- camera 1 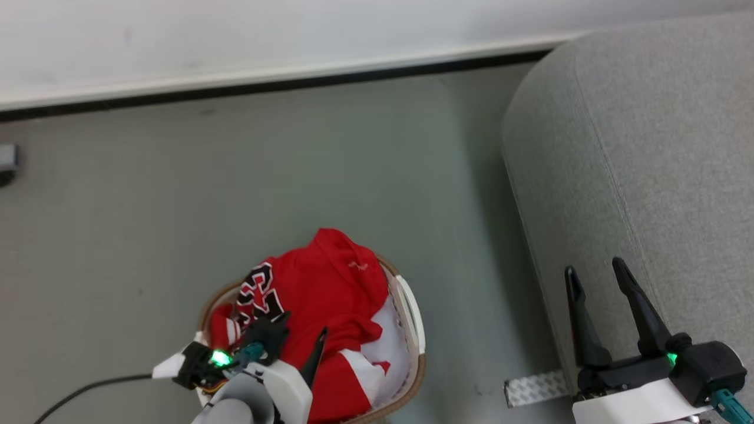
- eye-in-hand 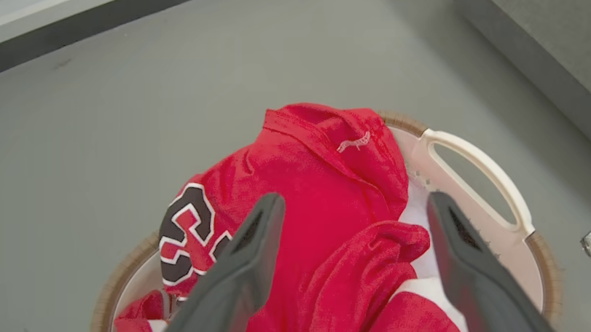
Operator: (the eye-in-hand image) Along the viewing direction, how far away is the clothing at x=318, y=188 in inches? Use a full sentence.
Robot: Relative to the camera, the clothing at x=318, y=188 sits at a depth of 12.0 inches.
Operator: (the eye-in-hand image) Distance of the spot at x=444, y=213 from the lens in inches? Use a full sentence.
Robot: The spot at x=444, y=213 is at a depth of 3.6 inches.
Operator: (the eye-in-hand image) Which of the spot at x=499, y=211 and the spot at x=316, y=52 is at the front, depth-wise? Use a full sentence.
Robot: Comparing how far the spot at x=499, y=211 and the spot at x=316, y=52 are from the camera, the nearer is the spot at x=499, y=211.
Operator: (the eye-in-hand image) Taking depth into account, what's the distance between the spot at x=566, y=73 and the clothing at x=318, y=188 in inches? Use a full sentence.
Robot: The vector from the spot at x=566, y=73 to the clothing at x=318, y=188 has a length of 12.8 inches.
